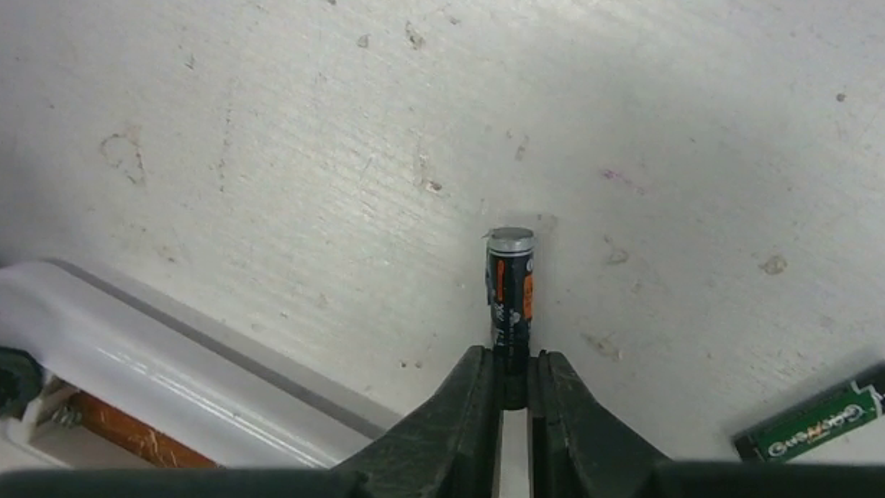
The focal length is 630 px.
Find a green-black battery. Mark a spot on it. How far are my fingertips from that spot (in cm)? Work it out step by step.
Where the fingertips would meet: pixel (513, 359), depth ~ 14.9 cm
Green-black battery: pixel (875, 392), depth ~ 14.6 cm
Forward = object depth - fingertip depth = 14.6 - 14.9 = -0.3 cm
Right of the fingertips ~ 8.5 cm
Down from the fingertips ~ 0.8 cm
Straight-line distance = sqrt(forward**2 + right**2 + down**2) = sqrt((-0.3)**2 + 8.5**2 + 0.8**2) = 8.5 cm
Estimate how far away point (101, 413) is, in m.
0.159
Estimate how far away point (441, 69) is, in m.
0.136
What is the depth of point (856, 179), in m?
0.139
